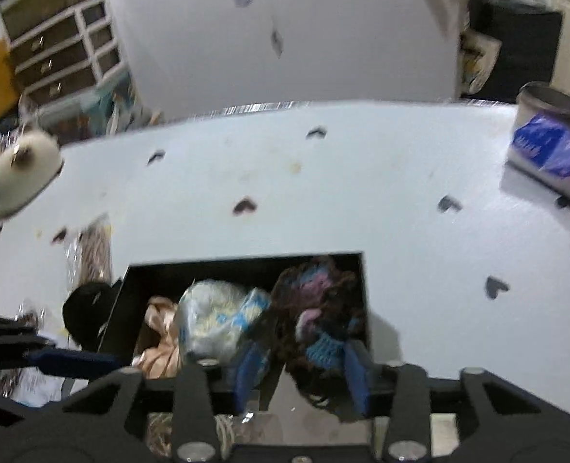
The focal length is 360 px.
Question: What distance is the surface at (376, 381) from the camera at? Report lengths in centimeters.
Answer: 8.6 cm.

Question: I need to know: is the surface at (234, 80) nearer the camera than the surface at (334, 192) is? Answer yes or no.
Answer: No.

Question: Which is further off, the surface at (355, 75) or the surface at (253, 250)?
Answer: The surface at (355, 75).

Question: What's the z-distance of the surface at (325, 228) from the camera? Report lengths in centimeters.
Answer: 37.7 cm.

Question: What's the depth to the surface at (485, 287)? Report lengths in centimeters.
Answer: 29.1 cm.

